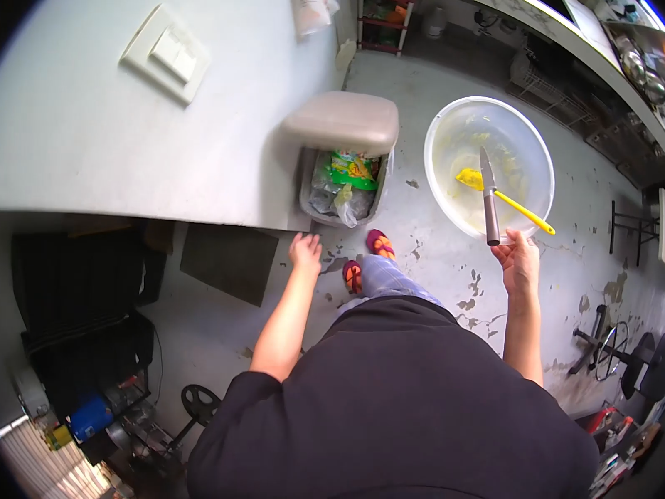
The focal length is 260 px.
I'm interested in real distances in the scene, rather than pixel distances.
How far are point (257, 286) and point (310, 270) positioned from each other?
1.044m

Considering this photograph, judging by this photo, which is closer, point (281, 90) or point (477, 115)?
point (477, 115)

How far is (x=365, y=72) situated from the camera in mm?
1281

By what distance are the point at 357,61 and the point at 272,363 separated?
1.712m

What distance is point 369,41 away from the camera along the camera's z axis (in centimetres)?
119.8

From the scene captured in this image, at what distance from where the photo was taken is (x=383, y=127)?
0.469 metres

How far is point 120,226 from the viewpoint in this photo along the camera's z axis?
1.240m

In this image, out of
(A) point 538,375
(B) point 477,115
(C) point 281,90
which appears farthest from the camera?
(C) point 281,90

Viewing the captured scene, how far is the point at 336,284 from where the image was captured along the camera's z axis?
136.2 cm

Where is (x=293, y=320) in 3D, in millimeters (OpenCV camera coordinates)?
(-70, 126, 440)

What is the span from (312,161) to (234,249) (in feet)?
2.883

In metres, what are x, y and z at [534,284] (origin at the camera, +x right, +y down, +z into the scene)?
(0.293, 0.051, 0.284)

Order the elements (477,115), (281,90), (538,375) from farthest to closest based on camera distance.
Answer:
1. (281,90)
2. (477,115)
3. (538,375)

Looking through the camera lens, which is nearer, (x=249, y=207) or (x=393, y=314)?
(x=393, y=314)

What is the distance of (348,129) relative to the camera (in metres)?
0.443

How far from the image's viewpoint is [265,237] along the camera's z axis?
53.16 inches

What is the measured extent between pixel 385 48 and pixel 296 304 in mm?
1639

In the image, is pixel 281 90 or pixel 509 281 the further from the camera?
pixel 281 90

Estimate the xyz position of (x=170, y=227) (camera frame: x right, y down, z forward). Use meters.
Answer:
(-1.138, -0.157, 1.522)

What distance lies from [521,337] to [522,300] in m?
0.056

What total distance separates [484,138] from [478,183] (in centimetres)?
10.6

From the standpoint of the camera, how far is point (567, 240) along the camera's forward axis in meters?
1.239

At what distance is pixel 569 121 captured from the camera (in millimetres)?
1096
